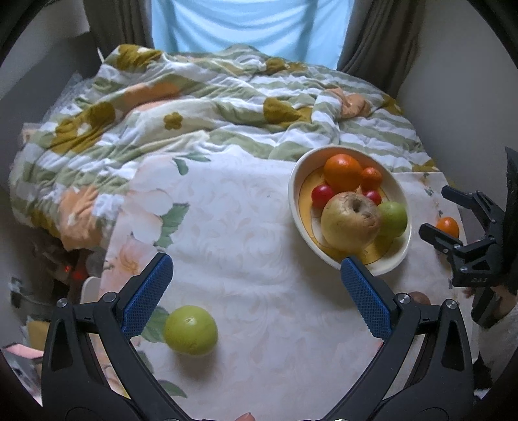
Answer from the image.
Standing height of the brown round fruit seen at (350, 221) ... 2.7 in.
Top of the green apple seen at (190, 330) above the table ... 1.9 in.
